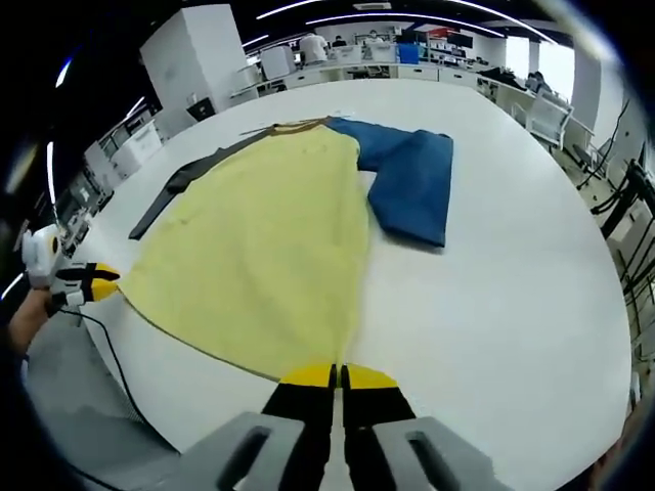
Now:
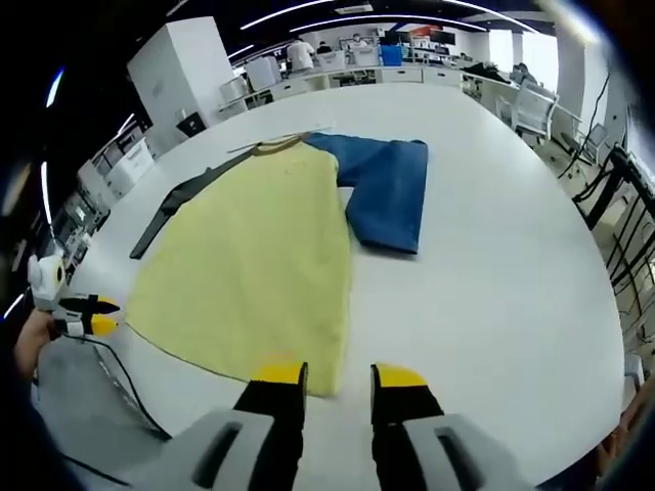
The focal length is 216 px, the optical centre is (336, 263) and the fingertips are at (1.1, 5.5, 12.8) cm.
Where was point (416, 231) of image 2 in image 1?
[443, 223]
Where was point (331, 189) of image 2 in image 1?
[351, 172]
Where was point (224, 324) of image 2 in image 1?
[226, 307]
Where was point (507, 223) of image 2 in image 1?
[528, 224]
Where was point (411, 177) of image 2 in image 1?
[438, 168]
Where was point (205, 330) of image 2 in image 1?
[203, 312]
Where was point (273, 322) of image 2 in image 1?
[280, 308]
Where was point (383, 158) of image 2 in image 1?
[407, 146]
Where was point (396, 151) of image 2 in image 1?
[422, 141]
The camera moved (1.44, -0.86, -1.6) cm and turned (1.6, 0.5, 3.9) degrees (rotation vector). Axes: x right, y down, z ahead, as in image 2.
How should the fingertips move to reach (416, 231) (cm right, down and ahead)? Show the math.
Same point in image 1: (443, 223)
Lens distortion: too large to triangulate
Depth ≈ 19.9 cm
Right of the camera ≈ 7.8 cm
Down from the camera ≈ -3.2 cm
From the fingertips = (right, down, depth) − fingertips = (7.8, -3.2, 19.9) − (1.1, 5.5, 12.8) = (6.7, -8.7, 7.1) cm
Between the fingers? no
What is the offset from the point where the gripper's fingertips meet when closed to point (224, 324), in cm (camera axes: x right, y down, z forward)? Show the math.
Same point in image 1: (226, 307)
Lens distortion: too large to triangulate
Depth ≈ 18.1 cm
Right of the camera ≈ -10.7 cm
Down from the camera ≈ 5.9 cm
From the fingertips = (right, down, depth) − fingertips = (-10.7, 5.9, 18.1) − (1.1, 5.5, 12.8) = (-11.8, 0.4, 5.3) cm
Between the fingers? no
